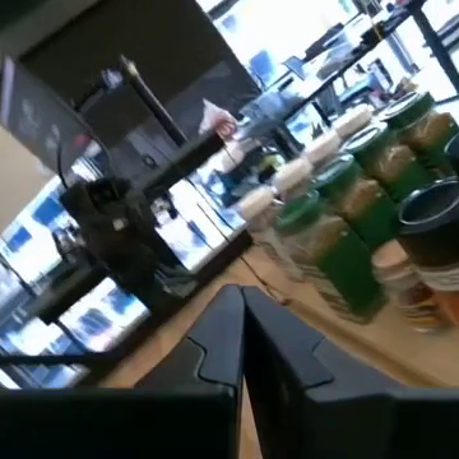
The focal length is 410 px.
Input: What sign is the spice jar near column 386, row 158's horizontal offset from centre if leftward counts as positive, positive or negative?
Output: negative
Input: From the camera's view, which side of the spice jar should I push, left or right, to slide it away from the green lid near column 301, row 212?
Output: left
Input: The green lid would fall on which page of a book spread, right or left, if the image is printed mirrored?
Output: left
